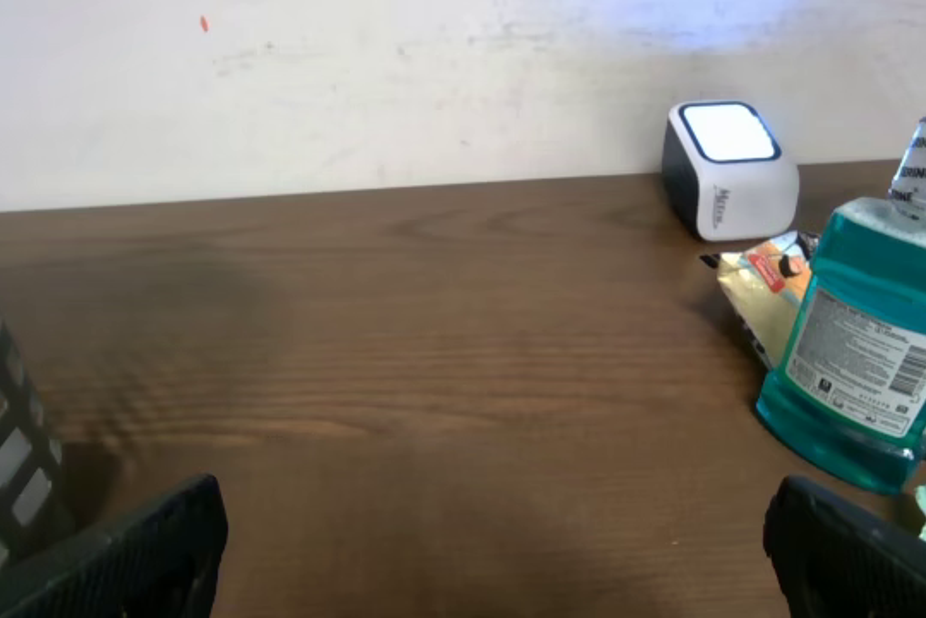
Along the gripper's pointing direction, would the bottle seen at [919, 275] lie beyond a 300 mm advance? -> nope
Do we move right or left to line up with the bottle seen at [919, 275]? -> right
